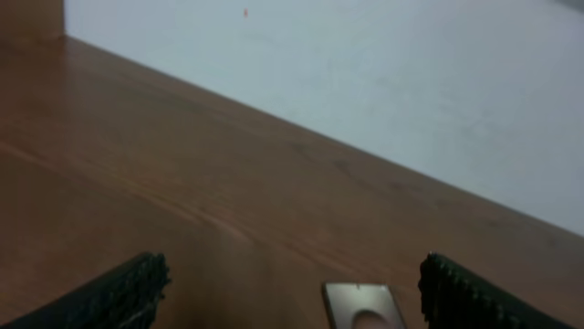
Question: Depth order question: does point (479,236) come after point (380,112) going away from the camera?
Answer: No.

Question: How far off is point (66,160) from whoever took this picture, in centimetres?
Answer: Roughly 32.1 centimeters.

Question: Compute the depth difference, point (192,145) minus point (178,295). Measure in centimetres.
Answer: 18.4 centimeters farther.

